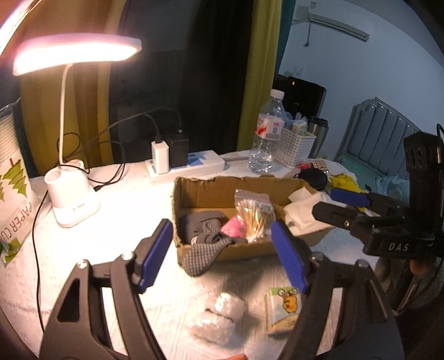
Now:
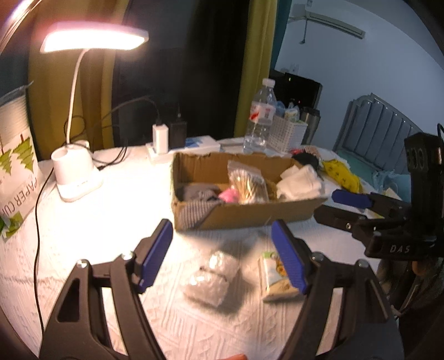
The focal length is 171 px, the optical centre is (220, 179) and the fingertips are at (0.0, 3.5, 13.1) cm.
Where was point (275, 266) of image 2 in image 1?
[282, 302]
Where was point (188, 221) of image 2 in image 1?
[193, 268]
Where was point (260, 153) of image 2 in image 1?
[268, 175]
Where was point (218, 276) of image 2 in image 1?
[224, 318]
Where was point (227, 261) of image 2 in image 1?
[234, 303]
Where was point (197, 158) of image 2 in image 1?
[201, 183]
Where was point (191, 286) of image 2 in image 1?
[197, 328]
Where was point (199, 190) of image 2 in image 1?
[204, 221]
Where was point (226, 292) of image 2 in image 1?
[232, 332]
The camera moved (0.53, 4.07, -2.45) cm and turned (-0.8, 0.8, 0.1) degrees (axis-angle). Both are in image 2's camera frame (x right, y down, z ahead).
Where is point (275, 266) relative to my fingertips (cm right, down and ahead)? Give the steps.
In image 1: (282, 302)
Lens distortion: too large to triangulate
Depth: about 18.5 cm
Right of the camera: about 6.9 cm
Down from the camera: about 10.9 cm
Offset = (right, down, depth) - fingertips = (6.9, 10.9, 18.5) - (0.0, 3.5, 13.1) = (6.9, 7.4, 5.4) cm
Between the fingers? no
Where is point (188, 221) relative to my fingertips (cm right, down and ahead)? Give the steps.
In image 1: (193, 268)
Lens distortion: too large to triangulate
Depth: about 17.6 cm
Right of the camera: about -3.5 cm
Down from the camera: about 4.5 cm
Offset = (right, down, depth) - fingertips = (-3.5, 4.5, 17.6) - (0.0, 3.5, 13.1) = (-3.5, 1.0, 4.5) cm
Between the fingers? no
